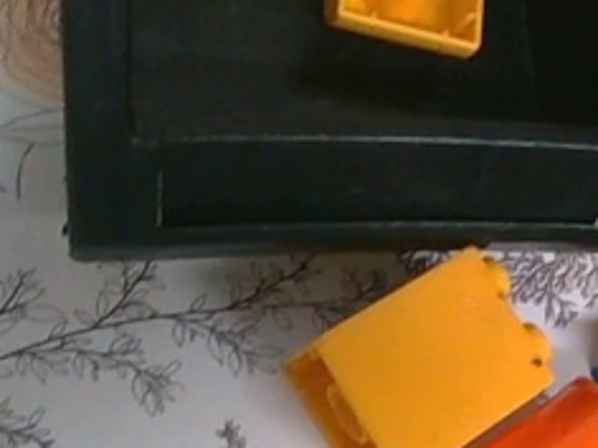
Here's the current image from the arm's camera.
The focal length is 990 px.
- Which direction, right or left, gets the black bin located at 234,125 over to the yellow brick located at 424,368?
- right
- To reach the black bin located at 234,125, which vertical direction in the picture must the yellow brick located at 424,368 travel?
- up
- With the gripper camera view in mind, would the yellow brick located at 424,368 be wider than 5 cm?
- no
